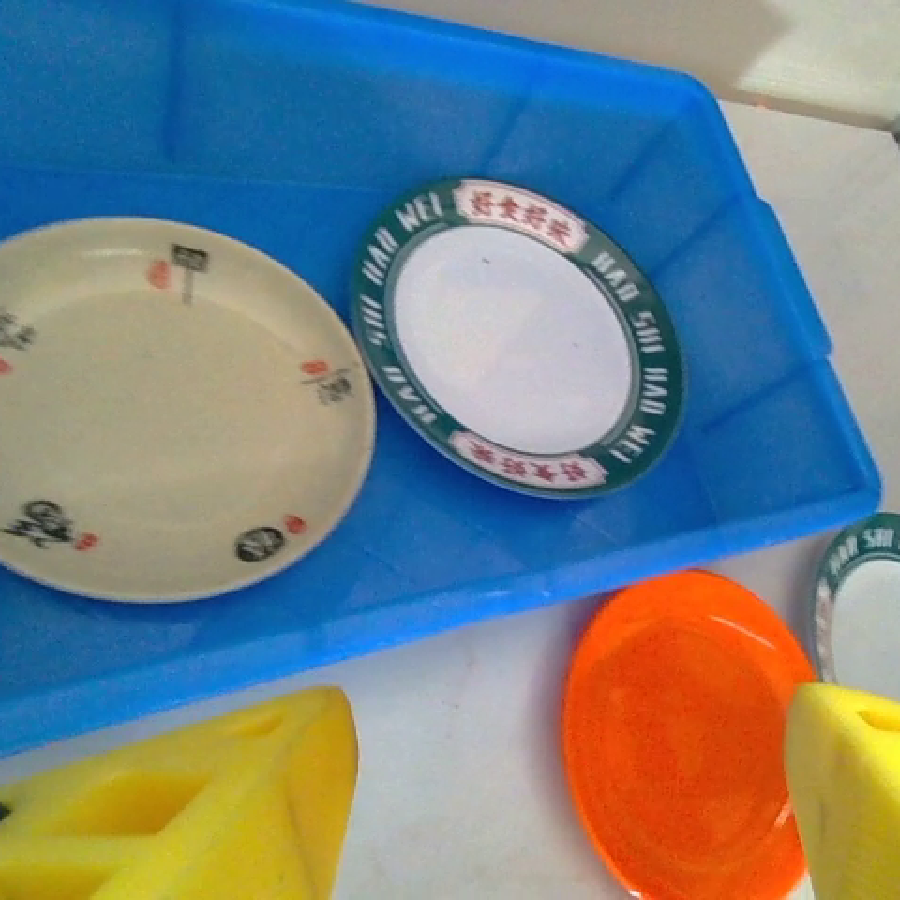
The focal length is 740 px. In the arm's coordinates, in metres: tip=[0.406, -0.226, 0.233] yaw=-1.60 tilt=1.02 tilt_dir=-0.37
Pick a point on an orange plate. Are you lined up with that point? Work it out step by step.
Orange plate: at (689, 670)
Where the gripper would land if it went straight down: (284, 794)
Error right in the picture ≈ 0.178 m
Error up in the picture ≈ 0.058 m
Picture right, in the arm's axes = (cos(yaw), sin(yaw)) = (cos(-1.60), sin(-1.60)) = (-0.029, -1.000)
Picture up, in the arm's axes = (-sin(yaw), cos(yaw)) = (1.000, -0.029)
Move = error right × picture right + error up × picture up = 0.178 × (-0.029, -1.000) + 0.058 × (1.000, -0.029) = (0.053, -0.180) m
Target = tip + move = (0.406, -0.226) + (0.053, -0.180) = (0.459, -0.406) m
Length of the move = √(0.053² + (-0.180)²) = 0.188 m
Lined up (within 0.02 m)? 0.188 ≥ 0.02, so no
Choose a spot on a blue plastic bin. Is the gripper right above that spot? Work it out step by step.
Blue plastic bin: at (267, 122)
Where the gripper would land if it went straight down: (284, 794)
Error right in the picture ≈ -0.059 m
Error up in the picture ≈ 0.256 m
Picture right, in the arm's axes = (cos(yaw), sin(yaw)) = (cos(-1.60), sin(-1.60)) = (-0.029, -1.000)
Picture up, in the arm's axes = (-sin(yaw), cos(yaw)) = (1.000, -0.029)
Move = error right × picture right + error up × picture up = -0.059 × (-0.029, -1.000) + 0.256 × (1.000, -0.029) = (0.258, 0.052) m
Target = tip + move = (0.406, -0.226) + (0.258, 0.052) = (0.664, -0.174) m
Length of the move = √(0.258² + 0.052²) = 0.263 m
Lined up (within 0.02 m)? 0.263 ≥ 0.02, so no
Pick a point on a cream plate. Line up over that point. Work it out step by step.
Cream plate: at (167, 398)
Where the gripper would land if it went straight down: (284, 794)
Error right in the picture ≈ -0.068 m
Error up in the picture ≈ 0.135 m
Picture right, in the arm's axes = (cos(yaw), sin(yaw)) = (cos(-1.60), sin(-1.60)) = (-0.029, -1.000)
Picture up, in the arm's axes = (-sin(yaw), cos(yaw)) = (1.000, -0.029)
Move = error right × picture right + error up × picture up = -0.068 × (-0.029, -1.000) + 0.135 × (1.000, -0.029) = (0.137, 0.064) m
Target = tip + move = (0.406, -0.226) + (0.137, 0.064) = (0.543, -0.162) m
Length of the move = √(0.137² + 0.064²) = 0.151 m
Already lined up (within 0.02 m)? 0.151 ≥ 0.02, so no
